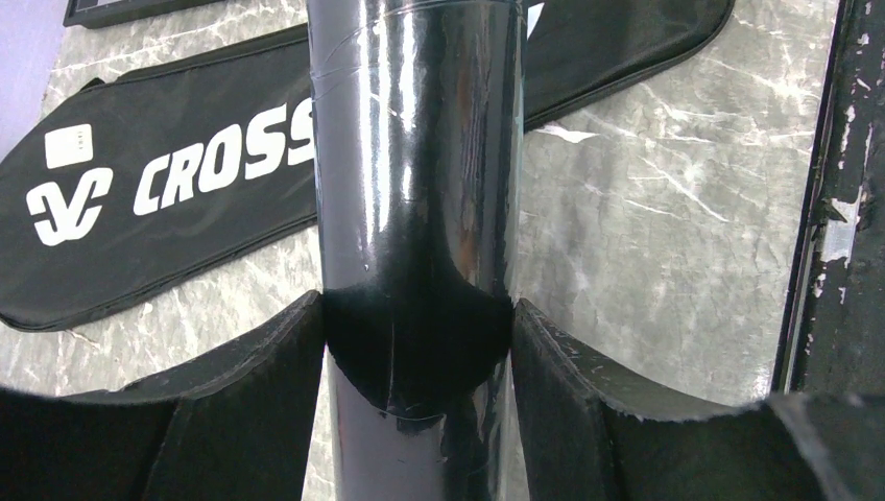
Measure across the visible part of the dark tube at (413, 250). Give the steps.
True span ~ 5.6 cm
Endpoints: (323, 250), (515, 250)
Span in the image = 515 - 323 = 192 px
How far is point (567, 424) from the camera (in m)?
0.09
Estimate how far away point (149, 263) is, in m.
0.38
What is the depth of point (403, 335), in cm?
12.5
